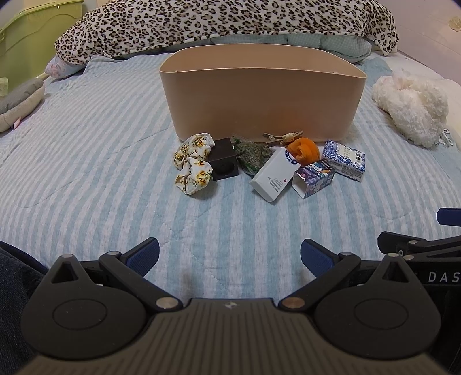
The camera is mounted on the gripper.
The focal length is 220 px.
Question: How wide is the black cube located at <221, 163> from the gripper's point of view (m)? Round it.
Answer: Close to 0.03m.

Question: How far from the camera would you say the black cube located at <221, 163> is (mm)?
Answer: Its depth is about 247mm.

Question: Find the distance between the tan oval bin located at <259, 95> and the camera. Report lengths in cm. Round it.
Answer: It's about 24cm away.

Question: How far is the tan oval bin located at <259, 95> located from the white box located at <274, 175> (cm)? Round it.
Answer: About 10cm.

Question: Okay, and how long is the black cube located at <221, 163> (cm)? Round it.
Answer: 5cm or so.

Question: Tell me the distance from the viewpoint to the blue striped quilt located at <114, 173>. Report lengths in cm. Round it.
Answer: Maybe 27cm.

